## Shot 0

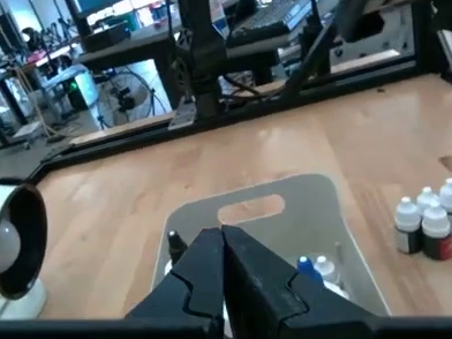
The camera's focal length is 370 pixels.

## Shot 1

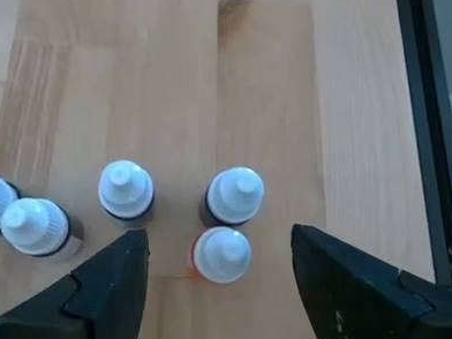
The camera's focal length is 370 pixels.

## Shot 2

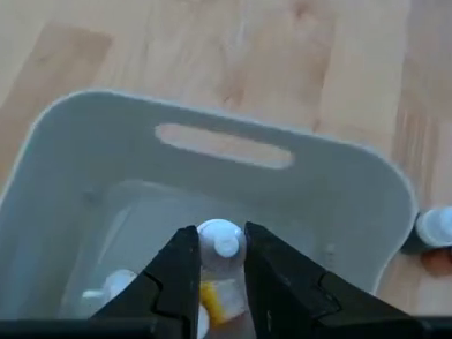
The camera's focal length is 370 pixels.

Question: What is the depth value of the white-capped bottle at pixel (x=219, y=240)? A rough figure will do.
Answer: It's 98 millimeters away.

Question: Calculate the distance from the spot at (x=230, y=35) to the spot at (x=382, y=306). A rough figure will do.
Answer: Approximately 221 millimeters.

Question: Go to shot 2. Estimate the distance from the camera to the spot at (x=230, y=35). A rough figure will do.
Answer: The camera is 253 millimeters from the spot at (x=230, y=35).

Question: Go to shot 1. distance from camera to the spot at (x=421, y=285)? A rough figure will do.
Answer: That's 73 millimeters.

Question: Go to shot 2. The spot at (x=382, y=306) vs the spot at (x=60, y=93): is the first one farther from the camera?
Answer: Nope.

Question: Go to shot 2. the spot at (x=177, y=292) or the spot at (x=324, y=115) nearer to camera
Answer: Looks like the spot at (x=177, y=292).

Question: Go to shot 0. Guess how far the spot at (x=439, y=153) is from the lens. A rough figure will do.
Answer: It's roughly 432 millimeters from the lens.

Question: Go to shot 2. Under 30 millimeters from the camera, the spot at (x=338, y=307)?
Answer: Nope.

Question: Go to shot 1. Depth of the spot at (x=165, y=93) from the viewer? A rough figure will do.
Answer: Somewhere near 165 millimeters.

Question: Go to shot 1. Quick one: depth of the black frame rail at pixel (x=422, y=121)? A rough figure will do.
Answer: Approximately 182 millimeters.

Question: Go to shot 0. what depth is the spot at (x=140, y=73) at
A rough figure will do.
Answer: I'd say 3494 millimeters.

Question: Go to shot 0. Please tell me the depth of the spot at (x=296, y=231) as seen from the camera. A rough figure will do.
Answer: It's about 327 millimeters away.

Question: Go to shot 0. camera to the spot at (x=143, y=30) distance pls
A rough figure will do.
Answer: I'd estimate 1224 millimeters.

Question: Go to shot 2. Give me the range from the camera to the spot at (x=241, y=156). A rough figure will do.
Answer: It's about 221 millimeters away.

